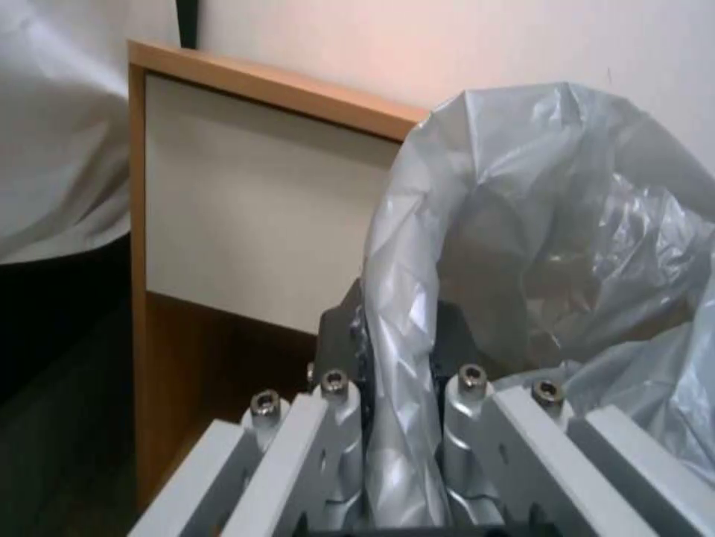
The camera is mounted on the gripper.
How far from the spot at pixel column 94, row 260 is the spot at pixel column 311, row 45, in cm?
~38.8 centimeters
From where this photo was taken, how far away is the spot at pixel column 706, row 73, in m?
~0.532 meters
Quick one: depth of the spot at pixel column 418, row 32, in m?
~0.562 meters
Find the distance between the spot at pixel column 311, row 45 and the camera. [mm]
~577 millimeters
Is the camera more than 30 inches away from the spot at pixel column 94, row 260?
no
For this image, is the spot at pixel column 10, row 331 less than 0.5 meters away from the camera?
yes
